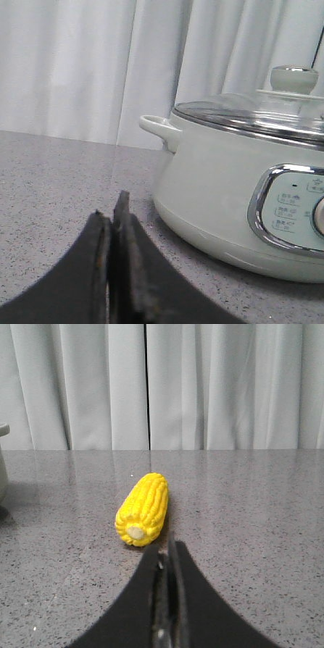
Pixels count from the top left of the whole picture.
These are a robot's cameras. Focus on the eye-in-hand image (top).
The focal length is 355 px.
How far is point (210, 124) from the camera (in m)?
0.33
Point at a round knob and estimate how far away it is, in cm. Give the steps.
Position in the image: (294, 78)
Edge pixels: (292, 93), (295, 66)
Size in pixels = √((295 - 292)² + (93 - 66)²) = 27 px
Real size ≈ 2.7 cm
Depth = focal length × real size / size in pixels = 355 × 2.7 / 27 = 35.5 cm
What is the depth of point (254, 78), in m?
0.79
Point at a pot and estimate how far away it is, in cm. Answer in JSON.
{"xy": [247, 196], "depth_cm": 30.3}
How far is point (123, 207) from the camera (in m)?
0.12
